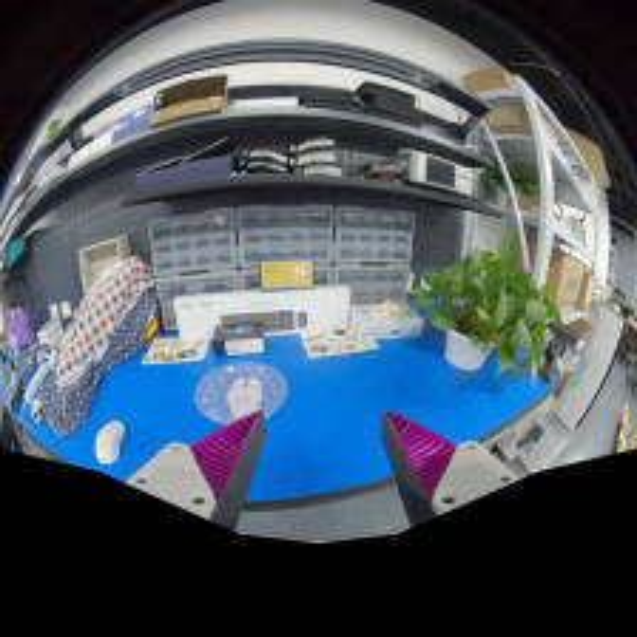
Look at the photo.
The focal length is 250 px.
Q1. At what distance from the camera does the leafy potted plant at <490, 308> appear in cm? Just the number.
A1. 48

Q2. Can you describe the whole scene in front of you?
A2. I'm facing a cluttered workspace through a wide, fisheye-like view, with my gripper's purple ridged fingers at the bottom. The table has a round mat with a cartoon picture, a white mouse, patterned fabric, several boxes and a green plant in a white pot. Behind it are clear-fronted storage drawers and dark shelves loaded with boxes and equipment, with a white shelving rack on the right.

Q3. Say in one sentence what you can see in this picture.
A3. My two gripper fingers are over a blue table that holds boxes, a round mat, a white mouse, some patterned fabric and a leafy potted plant.

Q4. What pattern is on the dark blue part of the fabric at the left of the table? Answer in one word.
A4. Dots

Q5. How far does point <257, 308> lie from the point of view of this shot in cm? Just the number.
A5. 70

